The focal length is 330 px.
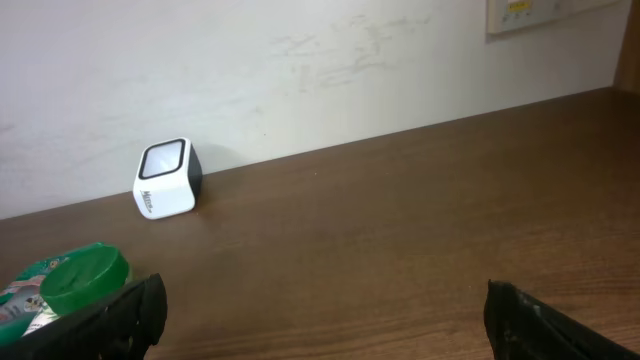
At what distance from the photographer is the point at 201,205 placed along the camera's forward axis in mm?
540

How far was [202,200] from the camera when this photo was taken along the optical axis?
0.554 meters

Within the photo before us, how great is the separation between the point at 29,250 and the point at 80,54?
335 mm

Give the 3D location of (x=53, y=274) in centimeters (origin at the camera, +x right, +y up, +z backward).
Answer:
(-24.2, -8.8, -29.5)

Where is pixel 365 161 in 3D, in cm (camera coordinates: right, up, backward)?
(8.2, 3.0, -55.4)

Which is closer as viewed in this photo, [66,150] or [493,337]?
[493,337]

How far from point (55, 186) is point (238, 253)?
0.494 m

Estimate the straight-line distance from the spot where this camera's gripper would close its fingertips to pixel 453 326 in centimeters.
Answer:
21.8

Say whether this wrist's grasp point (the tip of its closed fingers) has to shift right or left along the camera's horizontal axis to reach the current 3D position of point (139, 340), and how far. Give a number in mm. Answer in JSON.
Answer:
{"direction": "left", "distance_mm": 47}

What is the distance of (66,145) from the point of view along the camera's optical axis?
60.7cm

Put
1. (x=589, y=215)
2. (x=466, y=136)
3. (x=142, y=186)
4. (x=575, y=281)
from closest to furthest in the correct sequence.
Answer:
(x=575, y=281)
(x=589, y=215)
(x=142, y=186)
(x=466, y=136)

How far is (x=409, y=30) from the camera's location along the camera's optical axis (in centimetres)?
55.0

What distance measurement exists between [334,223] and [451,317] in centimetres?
18.4

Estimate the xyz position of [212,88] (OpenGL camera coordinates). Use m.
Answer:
(-0.186, 0.161, -0.576)

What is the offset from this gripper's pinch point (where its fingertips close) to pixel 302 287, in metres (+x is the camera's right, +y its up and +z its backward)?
(-0.015, -0.077, -0.239)

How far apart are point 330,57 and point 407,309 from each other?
1.421ft

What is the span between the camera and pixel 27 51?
53.1 cm

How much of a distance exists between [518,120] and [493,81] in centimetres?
8.9

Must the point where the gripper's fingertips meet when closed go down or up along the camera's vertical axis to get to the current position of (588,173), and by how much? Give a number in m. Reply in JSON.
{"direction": "up", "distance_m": 0.042}

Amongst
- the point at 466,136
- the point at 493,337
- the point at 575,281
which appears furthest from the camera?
the point at 466,136

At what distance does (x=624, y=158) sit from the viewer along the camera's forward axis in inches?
16.06

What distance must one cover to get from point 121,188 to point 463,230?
0.634 meters

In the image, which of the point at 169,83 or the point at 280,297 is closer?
the point at 280,297

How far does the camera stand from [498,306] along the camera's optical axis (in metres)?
0.087

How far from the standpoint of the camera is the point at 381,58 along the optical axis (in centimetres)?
56.9

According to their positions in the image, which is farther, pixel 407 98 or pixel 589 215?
pixel 407 98

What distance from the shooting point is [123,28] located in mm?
524
